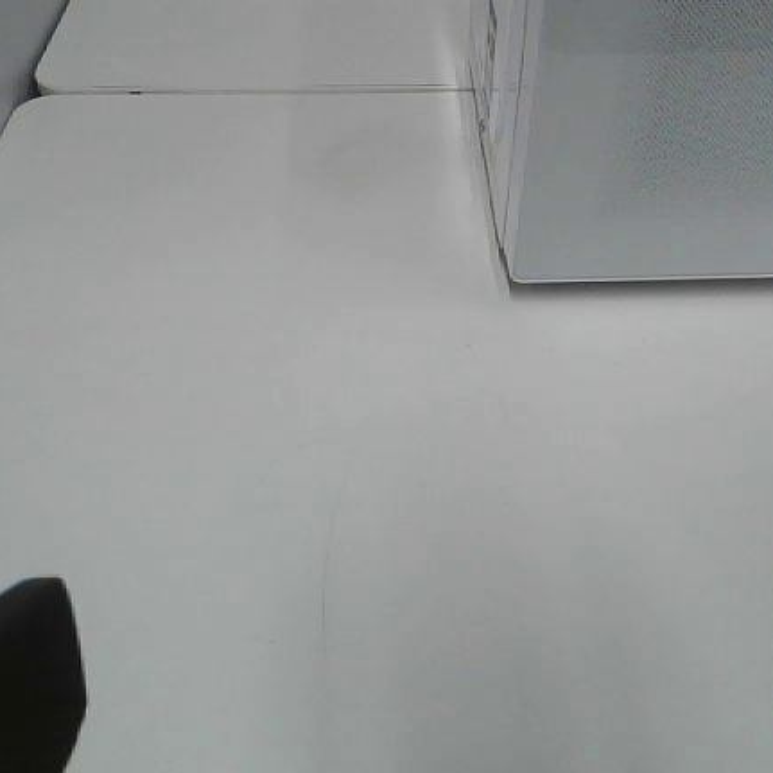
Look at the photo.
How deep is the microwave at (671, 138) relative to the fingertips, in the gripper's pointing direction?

approximately 37.0 cm

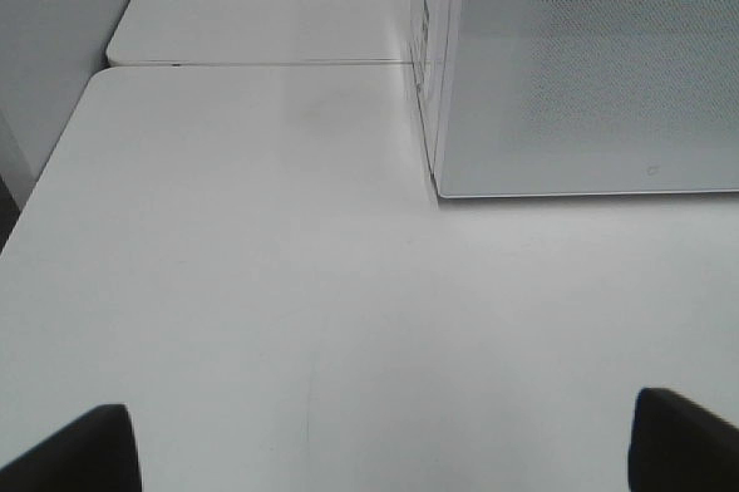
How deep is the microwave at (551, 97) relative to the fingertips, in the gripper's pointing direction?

approximately 37.0 cm

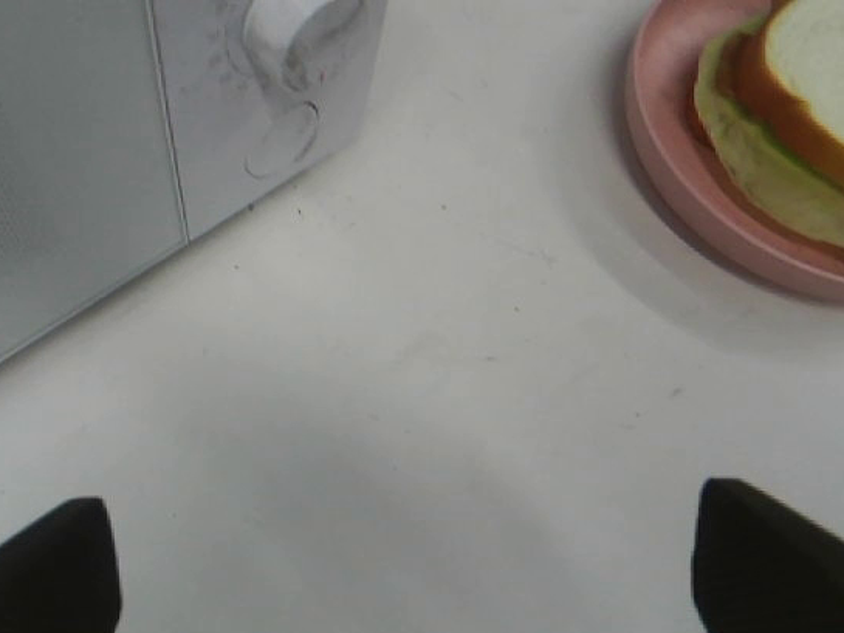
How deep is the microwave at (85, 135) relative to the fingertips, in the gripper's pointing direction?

approximately 12.8 cm

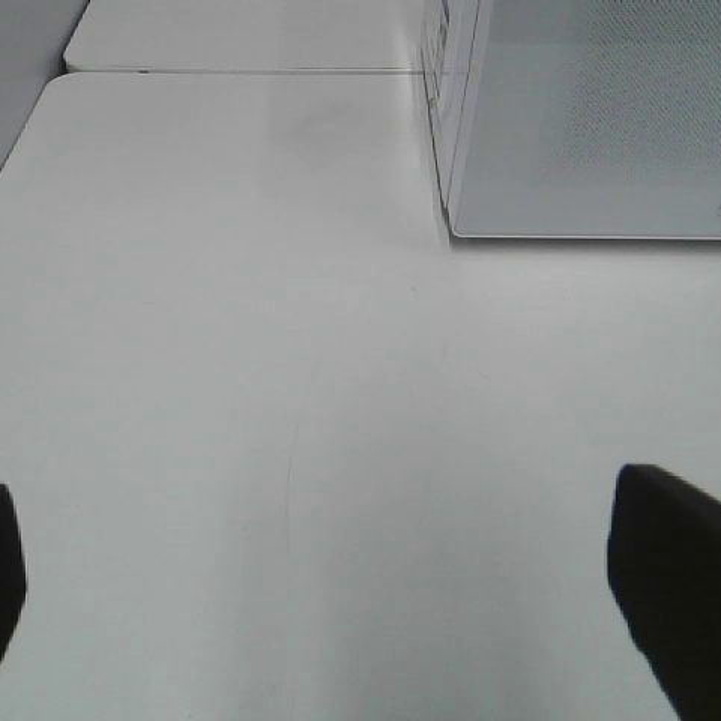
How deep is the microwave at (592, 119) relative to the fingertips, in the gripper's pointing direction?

approximately 36.5 cm

